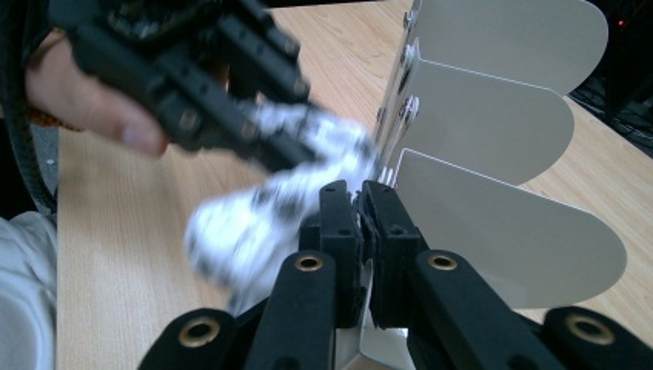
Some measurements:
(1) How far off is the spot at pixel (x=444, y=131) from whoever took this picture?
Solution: 6.7 inches
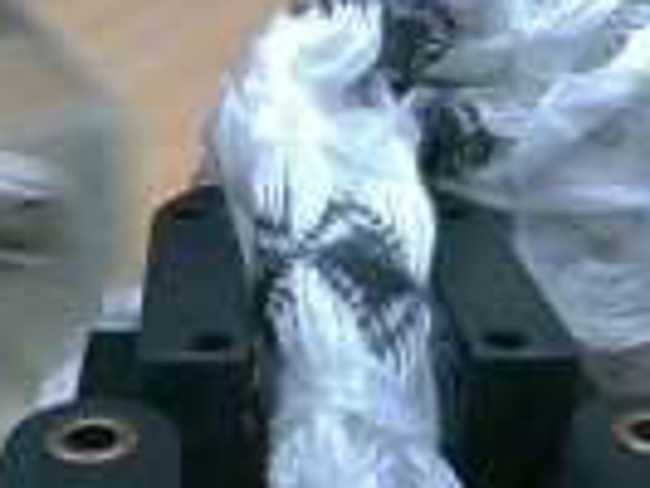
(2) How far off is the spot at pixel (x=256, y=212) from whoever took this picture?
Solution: 3.6 inches
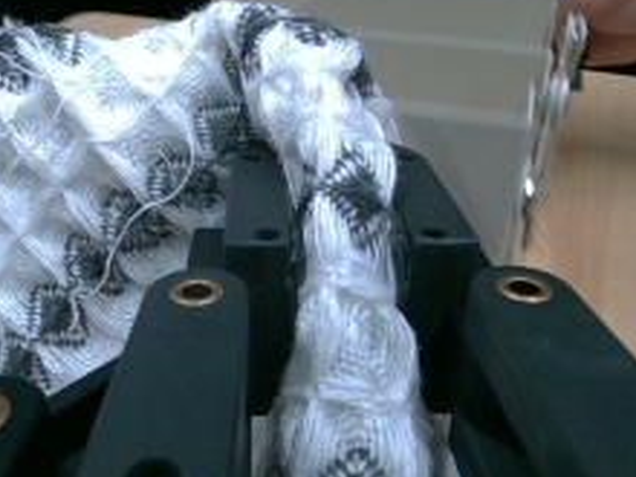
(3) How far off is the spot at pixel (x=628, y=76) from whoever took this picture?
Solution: 19.9 inches
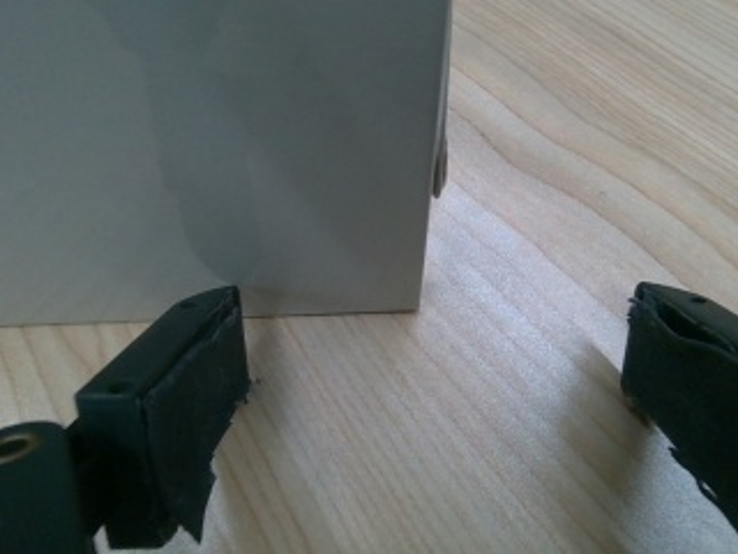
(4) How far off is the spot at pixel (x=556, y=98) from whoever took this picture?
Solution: 5.5 inches
